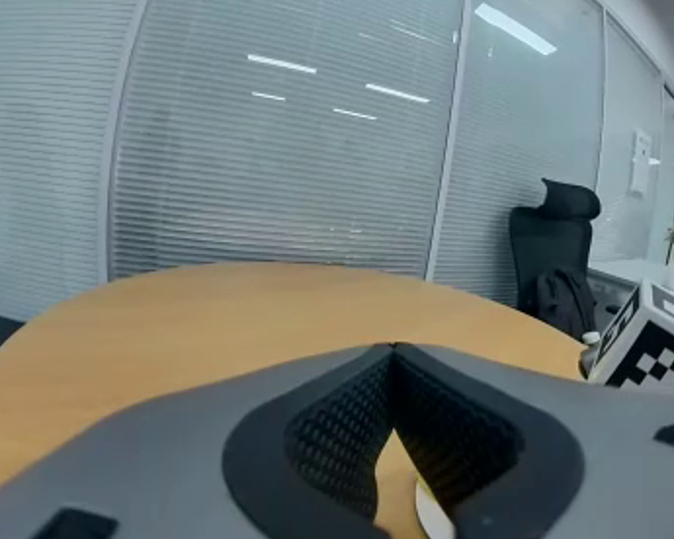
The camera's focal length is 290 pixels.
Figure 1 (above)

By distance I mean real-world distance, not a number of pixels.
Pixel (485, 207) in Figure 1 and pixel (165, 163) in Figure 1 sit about 112.7 cm from each other.
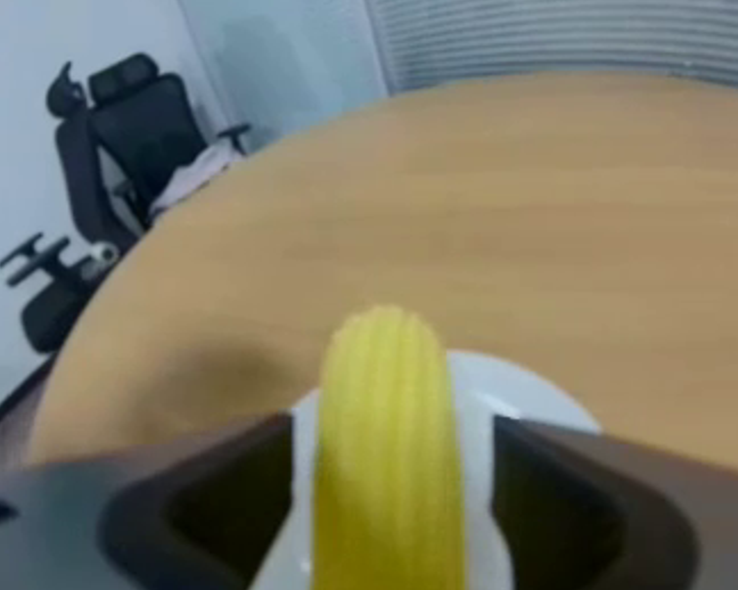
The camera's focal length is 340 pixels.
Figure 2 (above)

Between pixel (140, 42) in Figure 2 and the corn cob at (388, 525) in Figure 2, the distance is 204.9 cm.
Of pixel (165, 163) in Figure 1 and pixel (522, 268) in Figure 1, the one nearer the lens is pixel (165, 163) in Figure 1.
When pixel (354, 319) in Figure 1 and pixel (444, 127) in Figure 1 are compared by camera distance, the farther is pixel (444, 127) in Figure 1.
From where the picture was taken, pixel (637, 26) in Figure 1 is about 96.9 cm away.
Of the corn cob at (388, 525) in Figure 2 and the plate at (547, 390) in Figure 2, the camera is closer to the corn cob.
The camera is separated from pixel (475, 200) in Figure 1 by 102.9 cm.
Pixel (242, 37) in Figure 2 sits 113.2 cm from the camera.
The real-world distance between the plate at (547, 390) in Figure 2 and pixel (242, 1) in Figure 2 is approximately 153.5 cm.
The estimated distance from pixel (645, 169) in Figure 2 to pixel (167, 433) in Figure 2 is 41.3 cm.
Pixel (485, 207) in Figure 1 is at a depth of 105.0 cm.
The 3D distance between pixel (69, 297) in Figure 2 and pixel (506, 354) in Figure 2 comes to 135.5 cm.
